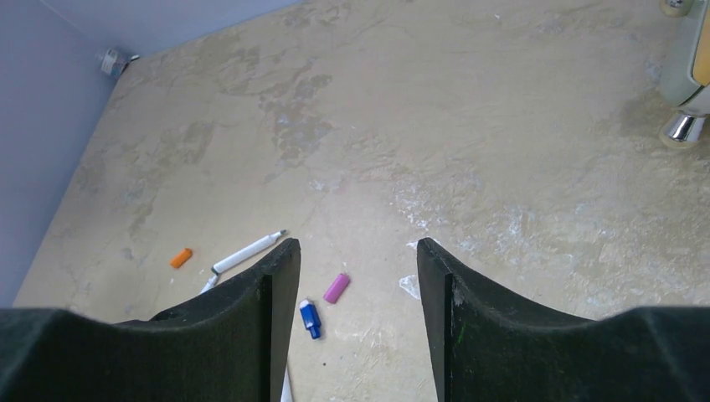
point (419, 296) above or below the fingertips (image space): Below.
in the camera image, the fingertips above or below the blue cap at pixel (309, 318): Above.
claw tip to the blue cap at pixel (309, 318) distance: 233 mm.
